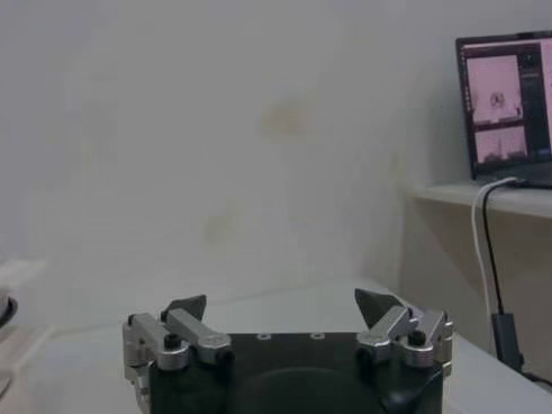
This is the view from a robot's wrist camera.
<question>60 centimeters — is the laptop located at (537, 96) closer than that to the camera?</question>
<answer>no</answer>
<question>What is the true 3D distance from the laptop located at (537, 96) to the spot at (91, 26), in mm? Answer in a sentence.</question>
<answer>The laptop located at (537, 96) and the spot at (91, 26) are 823 millimeters apart.</answer>
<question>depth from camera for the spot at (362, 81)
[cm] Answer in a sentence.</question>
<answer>From the viewpoint of this photo, the spot at (362, 81) is 72.4 centimeters away.</answer>
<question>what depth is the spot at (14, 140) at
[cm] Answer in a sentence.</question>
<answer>Along the camera's viewing axis, the spot at (14, 140) is 59.3 centimeters out.</answer>
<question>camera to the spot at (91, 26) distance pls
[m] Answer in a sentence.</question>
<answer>From the viewpoint of this photo, the spot at (91, 26) is 0.604 meters away.</answer>
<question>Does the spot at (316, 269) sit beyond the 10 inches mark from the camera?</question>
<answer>yes</answer>
